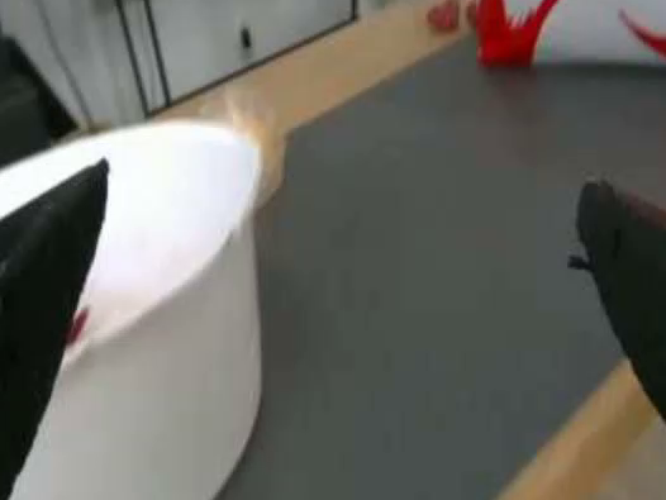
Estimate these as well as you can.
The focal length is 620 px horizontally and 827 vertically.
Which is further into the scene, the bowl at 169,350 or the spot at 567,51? spot at 567,51
